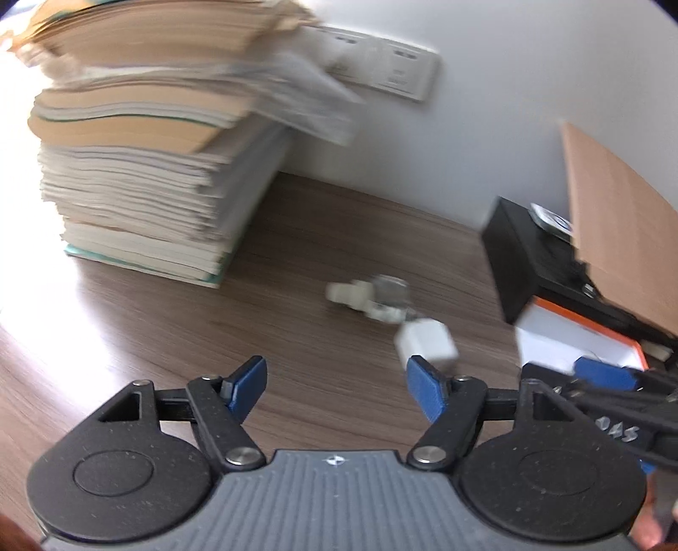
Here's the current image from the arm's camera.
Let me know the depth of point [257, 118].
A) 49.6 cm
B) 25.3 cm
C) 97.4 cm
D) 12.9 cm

B

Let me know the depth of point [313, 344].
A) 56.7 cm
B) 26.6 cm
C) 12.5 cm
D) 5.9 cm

B

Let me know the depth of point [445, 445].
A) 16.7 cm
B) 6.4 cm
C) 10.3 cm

B

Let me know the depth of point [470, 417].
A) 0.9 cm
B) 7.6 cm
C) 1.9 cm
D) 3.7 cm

B

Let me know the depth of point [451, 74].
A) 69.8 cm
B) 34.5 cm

B

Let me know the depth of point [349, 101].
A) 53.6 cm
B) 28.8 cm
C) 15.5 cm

C

